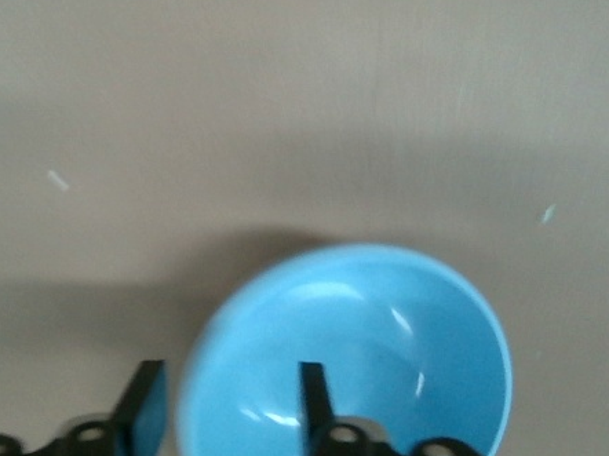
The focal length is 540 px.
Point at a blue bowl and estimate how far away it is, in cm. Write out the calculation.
Pixel: (407, 339)
Opposite edges: (178, 434), (496, 320)
Size in pixels = sqrt((496 - 178)**2 + (434 - 320)**2) = 338 px
Physical size ~ 13.0 cm
Distance from the camera = focal length * physical size / size in pixels = 540 * 13.0 / 338 = 20.8 cm
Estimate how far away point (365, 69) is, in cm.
22.6
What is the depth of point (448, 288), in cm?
21.0
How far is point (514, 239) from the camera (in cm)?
25.2
